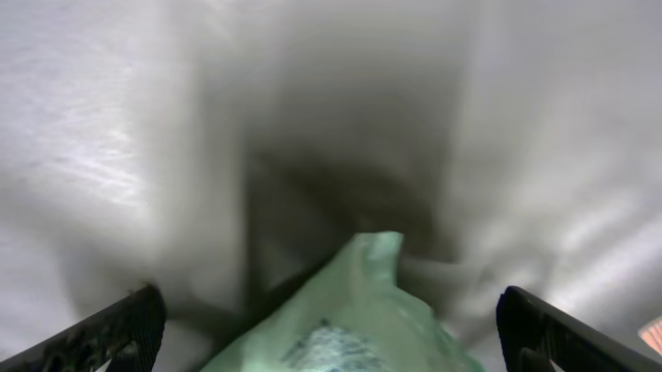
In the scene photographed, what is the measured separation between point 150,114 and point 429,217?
7.6cm

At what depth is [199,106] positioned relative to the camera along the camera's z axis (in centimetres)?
7.8

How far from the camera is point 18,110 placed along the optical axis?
7.3 centimetres

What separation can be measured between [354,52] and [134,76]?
0.161 ft

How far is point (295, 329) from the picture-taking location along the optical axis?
76 mm

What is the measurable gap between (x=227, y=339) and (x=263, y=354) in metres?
0.034

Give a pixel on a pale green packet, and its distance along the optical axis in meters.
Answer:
(361, 289), 0.078 meters

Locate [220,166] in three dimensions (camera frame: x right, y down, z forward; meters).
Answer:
(-0.028, -0.005, 0.084)

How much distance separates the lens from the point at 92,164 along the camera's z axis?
8.1 centimetres

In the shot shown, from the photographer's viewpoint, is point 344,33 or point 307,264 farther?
point 307,264

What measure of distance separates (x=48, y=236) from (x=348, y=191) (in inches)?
3.11

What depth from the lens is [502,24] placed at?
77 mm

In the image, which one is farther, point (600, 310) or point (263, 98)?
point (600, 310)

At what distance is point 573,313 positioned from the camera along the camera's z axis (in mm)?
110

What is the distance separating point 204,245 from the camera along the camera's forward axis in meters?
0.092

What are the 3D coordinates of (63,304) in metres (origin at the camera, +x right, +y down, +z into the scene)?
(-0.077, 0.033, 0.095)

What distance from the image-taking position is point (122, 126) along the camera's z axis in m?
0.078
